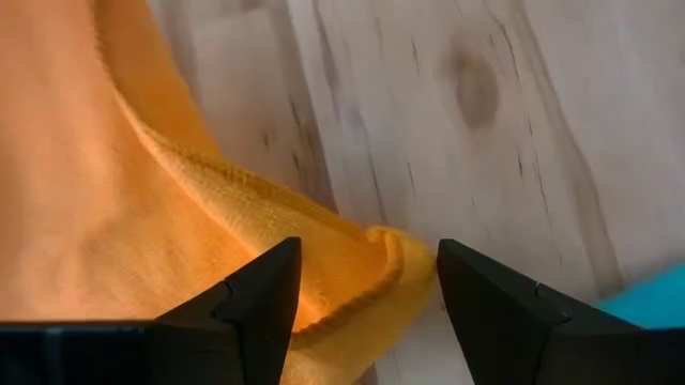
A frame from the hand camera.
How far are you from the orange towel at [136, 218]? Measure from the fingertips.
98 millimeters
